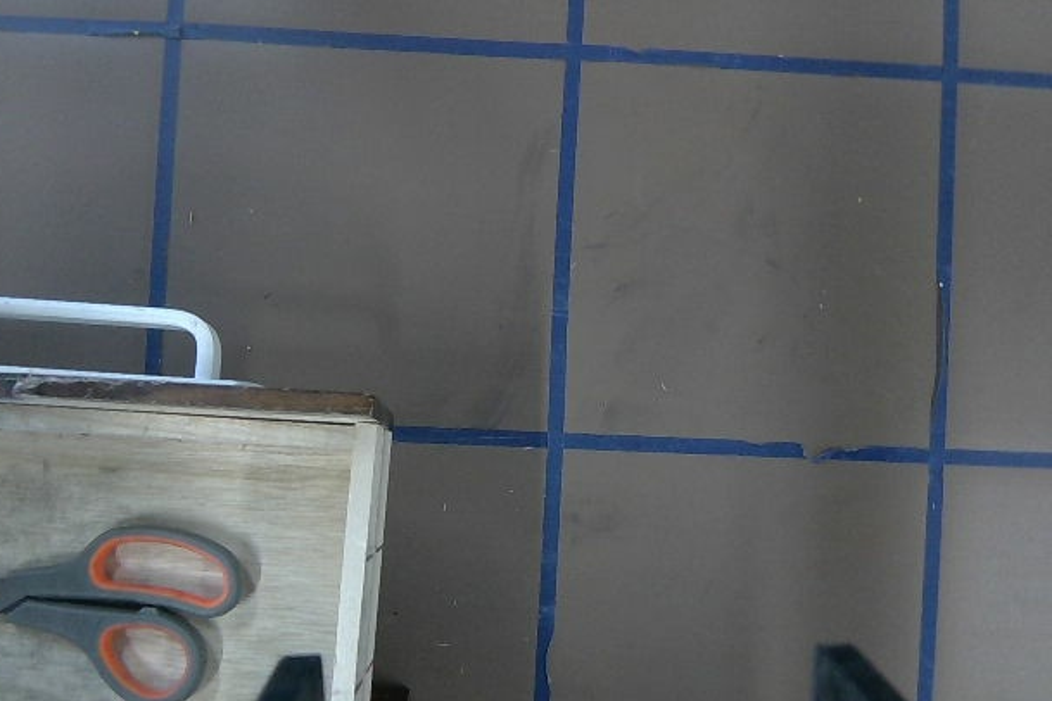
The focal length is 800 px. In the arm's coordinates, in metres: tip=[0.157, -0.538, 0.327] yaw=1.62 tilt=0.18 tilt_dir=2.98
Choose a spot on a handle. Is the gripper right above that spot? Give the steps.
Handle: pixel (140, 322)
Where the gripper would land: (505, 502)
Gap right in the picture ~ -0.164 m
Gap up in the picture ~ 0.096 m
Picture right, in the arm's axes = (cos(yaw), sin(yaw)) = (cos(1.62), sin(1.62)) = (-0.049, 0.999)
Picture up, in the arm's axes = (-sin(yaw), cos(yaw)) = (-0.999, -0.049)
Move = gap right * picture right + gap up * picture up = -0.164 * (-0.049, 0.999) + 0.096 * (-0.999, -0.049) = (-0.088, -0.169) m
Target = tip + move = (0.157, -0.538) + (-0.088, -0.169) = (0.069, -0.707) m
Length of the move = sqrt((-0.088)**2 + (-0.169)**2) = 0.191 m
Lined up (within 0.02 m)? 0.191 >= 0.02, so no
